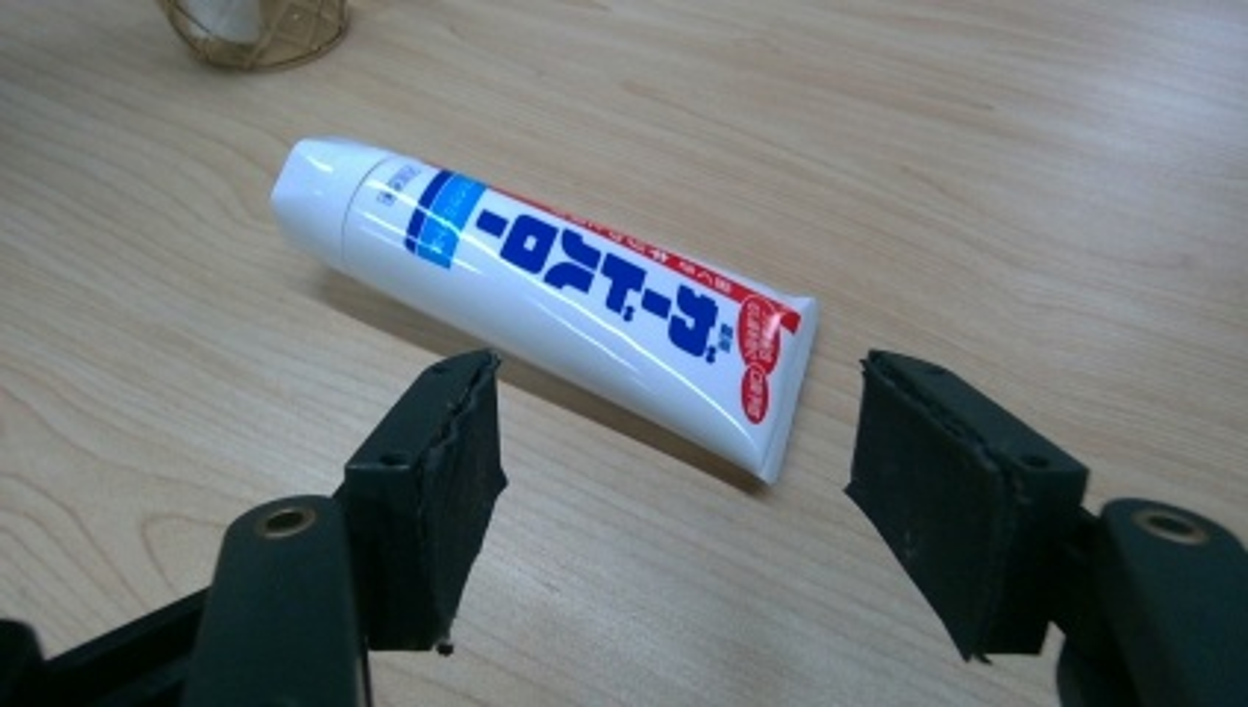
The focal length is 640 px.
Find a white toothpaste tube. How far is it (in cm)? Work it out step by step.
Pixel: (651, 328)
Edge pixels: (295, 145), (796, 394)
Size in the image = √((796 - 295)² + (394 - 145)²) = 559 px
Real size ≈ 15.3 cm
Distance = focal length · real size / size in the image = 640 · 15.3 / 559 = 17.5 cm
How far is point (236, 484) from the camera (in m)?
0.161
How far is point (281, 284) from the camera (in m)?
0.200
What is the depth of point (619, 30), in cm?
29.2
